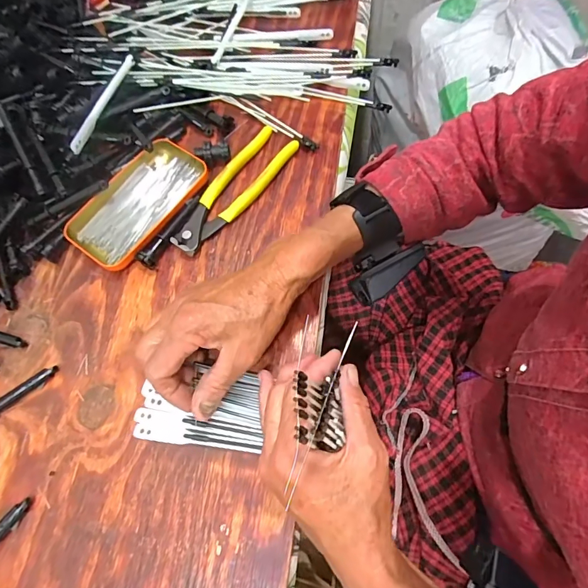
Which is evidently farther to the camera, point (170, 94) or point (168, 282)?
point (170, 94)

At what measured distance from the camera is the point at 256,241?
399 mm

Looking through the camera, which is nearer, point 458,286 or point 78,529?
point 78,529

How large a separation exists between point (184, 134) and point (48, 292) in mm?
218

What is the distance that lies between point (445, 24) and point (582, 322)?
0.53m

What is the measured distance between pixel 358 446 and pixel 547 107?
256 millimetres

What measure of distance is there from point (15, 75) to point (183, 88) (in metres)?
0.17

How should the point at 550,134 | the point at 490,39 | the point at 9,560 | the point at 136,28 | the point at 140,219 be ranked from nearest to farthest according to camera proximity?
1. the point at 550,134
2. the point at 9,560
3. the point at 140,219
4. the point at 136,28
5. the point at 490,39

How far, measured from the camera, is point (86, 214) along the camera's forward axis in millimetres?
401

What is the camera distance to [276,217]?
16.05 inches

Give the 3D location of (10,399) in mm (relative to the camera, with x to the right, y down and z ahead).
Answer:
(-246, 91, 352)

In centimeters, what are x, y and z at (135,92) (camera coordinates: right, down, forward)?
(-17.8, -22.6, 45.6)

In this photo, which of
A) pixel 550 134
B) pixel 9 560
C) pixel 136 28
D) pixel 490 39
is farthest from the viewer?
pixel 490 39

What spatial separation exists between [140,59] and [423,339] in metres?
0.46

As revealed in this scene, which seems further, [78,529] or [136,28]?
[136,28]

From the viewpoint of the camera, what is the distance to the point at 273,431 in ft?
0.91

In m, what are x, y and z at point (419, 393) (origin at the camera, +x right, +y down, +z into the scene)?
(0.155, 0.122, 0.499)

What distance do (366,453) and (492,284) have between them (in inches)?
14.61

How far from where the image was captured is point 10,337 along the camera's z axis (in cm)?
36.9

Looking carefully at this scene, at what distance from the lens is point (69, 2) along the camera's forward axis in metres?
0.52

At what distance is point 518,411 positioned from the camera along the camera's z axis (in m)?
0.30

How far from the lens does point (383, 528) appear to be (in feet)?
0.84

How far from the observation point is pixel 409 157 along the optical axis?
12.72 inches
